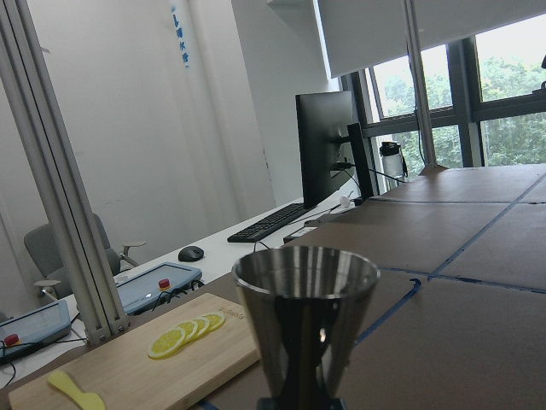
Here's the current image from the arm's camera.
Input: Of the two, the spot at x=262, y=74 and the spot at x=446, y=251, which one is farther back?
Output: The spot at x=262, y=74
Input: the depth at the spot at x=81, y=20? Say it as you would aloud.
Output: Two hundred forty-five centimetres
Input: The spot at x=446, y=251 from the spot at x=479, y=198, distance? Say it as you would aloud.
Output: Thirty-four centimetres
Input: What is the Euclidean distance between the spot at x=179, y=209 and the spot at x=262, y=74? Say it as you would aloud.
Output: One hundred thirteen centimetres
